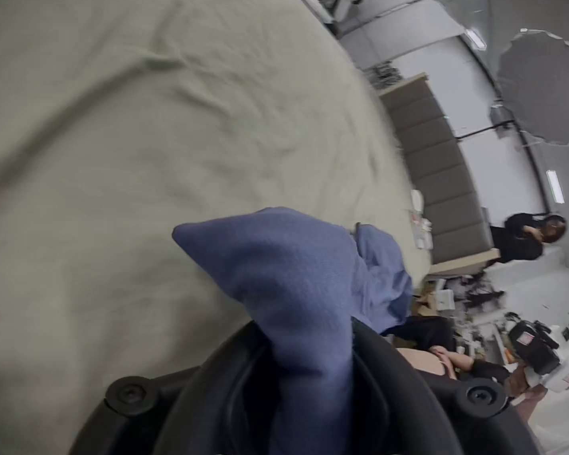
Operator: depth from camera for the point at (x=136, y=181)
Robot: Around 12.0cm.
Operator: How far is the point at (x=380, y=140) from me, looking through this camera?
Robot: Around 75.5cm.
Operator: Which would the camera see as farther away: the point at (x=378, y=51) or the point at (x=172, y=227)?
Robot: The point at (x=378, y=51).
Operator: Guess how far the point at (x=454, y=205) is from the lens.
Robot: Around 96.0cm.
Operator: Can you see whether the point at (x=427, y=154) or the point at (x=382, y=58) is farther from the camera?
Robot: The point at (x=382, y=58).
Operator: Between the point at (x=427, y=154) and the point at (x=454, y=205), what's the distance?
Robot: Around 33.2cm.
